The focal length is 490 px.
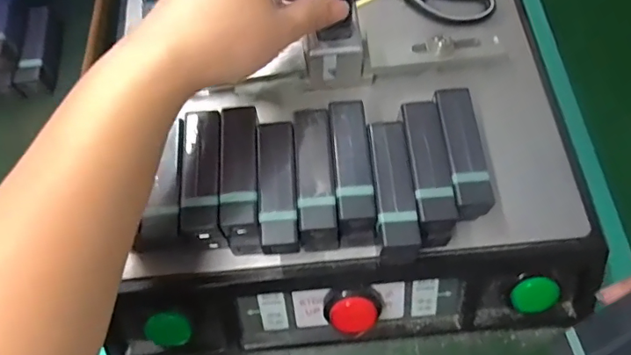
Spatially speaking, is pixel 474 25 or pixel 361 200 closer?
pixel 361 200

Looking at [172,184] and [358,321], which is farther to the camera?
[358,321]

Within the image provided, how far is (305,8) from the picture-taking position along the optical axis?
1.010 ft

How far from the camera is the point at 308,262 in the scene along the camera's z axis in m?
0.355

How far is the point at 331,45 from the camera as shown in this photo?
0.374 metres

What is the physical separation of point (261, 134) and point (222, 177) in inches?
1.62

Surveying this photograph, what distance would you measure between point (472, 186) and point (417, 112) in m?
0.065

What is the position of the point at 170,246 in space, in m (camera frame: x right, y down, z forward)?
(-0.105, 0.050, 0.353)

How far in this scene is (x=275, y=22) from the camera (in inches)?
11.15

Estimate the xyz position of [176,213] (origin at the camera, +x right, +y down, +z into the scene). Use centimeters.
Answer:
(-9.1, 2.4, 31.9)

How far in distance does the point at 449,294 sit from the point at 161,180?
0.235m

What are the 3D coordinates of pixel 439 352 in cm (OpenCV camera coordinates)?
(10.2, 14.4, 40.1)

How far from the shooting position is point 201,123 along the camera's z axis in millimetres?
347

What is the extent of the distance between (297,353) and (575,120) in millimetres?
330

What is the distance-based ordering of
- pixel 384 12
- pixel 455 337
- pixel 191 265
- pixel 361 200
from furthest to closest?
1. pixel 384 12
2. pixel 455 337
3. pixel 191 265
4. pixel 361 200

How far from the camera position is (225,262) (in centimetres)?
35.8

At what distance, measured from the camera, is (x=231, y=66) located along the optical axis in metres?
0.271

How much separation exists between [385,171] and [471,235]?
8.8cm

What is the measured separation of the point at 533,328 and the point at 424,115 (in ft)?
0.680

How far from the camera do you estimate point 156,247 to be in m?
0.351

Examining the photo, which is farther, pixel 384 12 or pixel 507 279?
pixel 384 12

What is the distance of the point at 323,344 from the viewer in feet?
1.305

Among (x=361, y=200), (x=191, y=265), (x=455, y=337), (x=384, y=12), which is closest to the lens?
(x=361, y=200)
